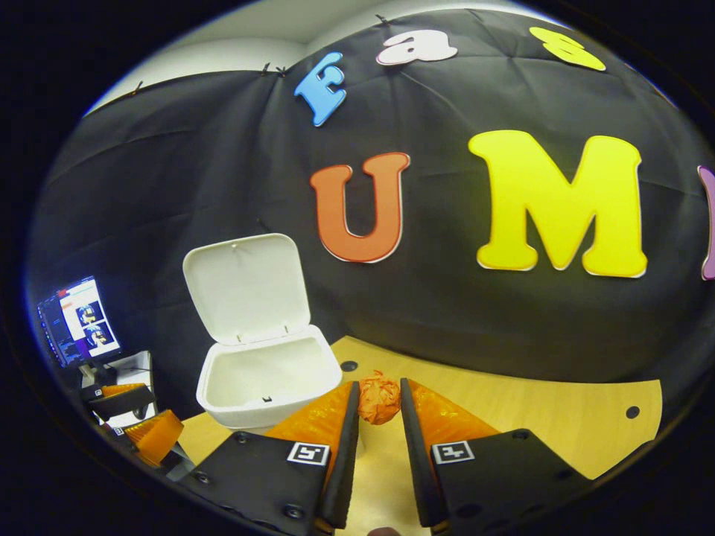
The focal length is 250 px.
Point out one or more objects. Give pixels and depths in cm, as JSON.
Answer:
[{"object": "orange crumpled paper", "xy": [379, 397], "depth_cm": 11.8}, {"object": "wooden desk", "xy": [537, 424], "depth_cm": 29.1}, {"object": "bin", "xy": [268, 380], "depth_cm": 43.2}]

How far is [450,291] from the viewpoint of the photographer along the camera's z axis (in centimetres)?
47.8

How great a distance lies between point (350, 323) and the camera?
2.271 ft

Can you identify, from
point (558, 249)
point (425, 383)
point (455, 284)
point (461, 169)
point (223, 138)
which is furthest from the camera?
point (223, 138)

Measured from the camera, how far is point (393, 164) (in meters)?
0.491

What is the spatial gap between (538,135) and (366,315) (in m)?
0.641

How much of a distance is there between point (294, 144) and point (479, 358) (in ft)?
2.923

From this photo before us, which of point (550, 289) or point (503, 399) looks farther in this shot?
point (503, 399)

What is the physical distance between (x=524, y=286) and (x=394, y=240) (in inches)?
11.94

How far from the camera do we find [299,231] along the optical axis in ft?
2.340

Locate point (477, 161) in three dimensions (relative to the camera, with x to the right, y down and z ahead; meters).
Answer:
(0.227, -0.239, 0.381)

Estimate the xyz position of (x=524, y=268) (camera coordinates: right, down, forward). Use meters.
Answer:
(0.309, -0.002, 0.366)

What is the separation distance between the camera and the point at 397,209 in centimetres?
51.4

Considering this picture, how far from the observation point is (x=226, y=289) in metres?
0.355

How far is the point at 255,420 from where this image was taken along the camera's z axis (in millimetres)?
226

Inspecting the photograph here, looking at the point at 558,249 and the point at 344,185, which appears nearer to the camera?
the point at 558,249

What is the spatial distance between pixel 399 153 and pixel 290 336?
48.9 centimetres

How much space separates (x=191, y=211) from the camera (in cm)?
72.3
